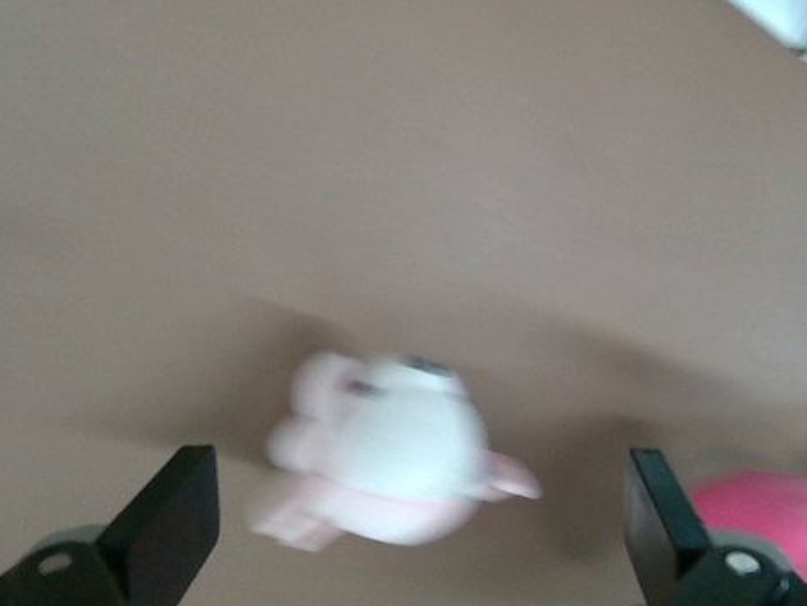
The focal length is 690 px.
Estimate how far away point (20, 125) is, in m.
0.434
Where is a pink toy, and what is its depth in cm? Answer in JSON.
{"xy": [382, 450], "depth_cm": 39.3}
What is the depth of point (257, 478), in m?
0.520
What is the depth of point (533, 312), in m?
0.599
